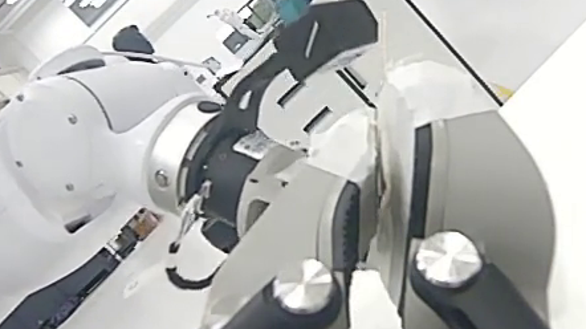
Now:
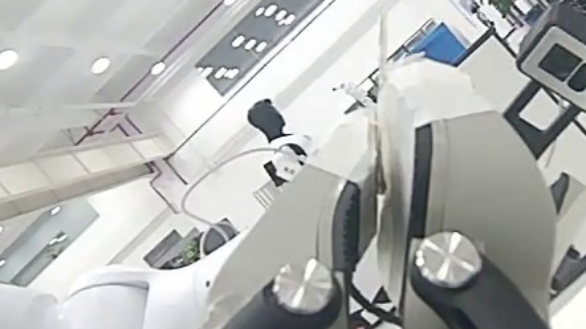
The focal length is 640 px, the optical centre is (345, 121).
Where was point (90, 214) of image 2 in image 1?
out of view
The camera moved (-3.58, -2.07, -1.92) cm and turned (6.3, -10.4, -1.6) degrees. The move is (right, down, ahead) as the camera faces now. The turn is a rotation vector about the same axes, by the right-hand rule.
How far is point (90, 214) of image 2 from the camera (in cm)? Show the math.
In image 1: out of view, so can't triangulate
Depth by eye ~ 597.9 cm
